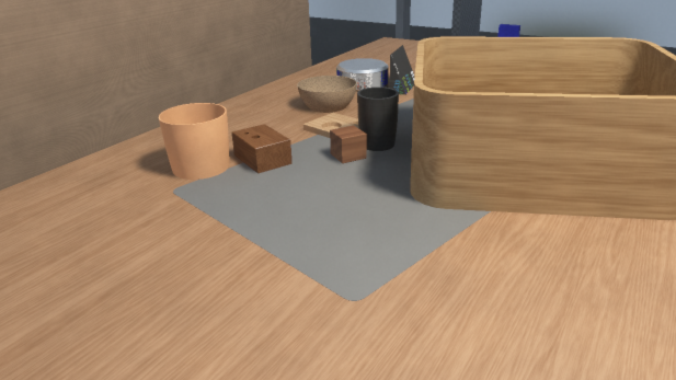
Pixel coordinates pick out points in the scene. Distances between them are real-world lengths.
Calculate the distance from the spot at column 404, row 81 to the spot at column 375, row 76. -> 4.8cm
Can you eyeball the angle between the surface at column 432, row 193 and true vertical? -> 0°
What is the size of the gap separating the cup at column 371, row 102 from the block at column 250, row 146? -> 9.0cm
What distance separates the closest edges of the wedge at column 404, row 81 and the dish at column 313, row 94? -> 6.8cm
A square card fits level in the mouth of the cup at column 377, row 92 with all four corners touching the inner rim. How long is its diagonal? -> 4.3cm
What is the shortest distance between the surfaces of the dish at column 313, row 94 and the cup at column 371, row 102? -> 9.8cm
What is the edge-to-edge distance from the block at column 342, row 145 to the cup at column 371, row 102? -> 0.9cm
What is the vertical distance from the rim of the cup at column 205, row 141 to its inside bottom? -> 6.2cm
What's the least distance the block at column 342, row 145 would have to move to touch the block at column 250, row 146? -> 5.0cm
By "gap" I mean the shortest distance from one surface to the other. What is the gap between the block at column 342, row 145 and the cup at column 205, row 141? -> 11.6cm
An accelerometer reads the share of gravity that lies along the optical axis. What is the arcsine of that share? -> 27°
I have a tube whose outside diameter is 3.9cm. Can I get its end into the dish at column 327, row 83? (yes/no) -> yes
